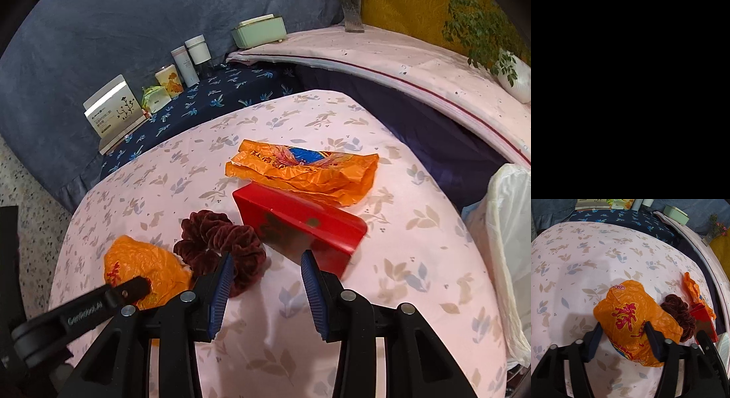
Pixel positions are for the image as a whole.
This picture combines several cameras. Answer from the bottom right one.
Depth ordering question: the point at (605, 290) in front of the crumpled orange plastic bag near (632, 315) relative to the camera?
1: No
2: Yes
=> 1
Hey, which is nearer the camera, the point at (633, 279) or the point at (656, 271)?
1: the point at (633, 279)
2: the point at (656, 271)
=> 1
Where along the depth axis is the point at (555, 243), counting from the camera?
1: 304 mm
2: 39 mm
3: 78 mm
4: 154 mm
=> 4
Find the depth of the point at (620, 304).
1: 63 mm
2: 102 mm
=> 2
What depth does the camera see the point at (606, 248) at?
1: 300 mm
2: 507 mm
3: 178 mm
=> 3
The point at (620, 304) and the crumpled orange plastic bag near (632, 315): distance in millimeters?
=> 18 mm
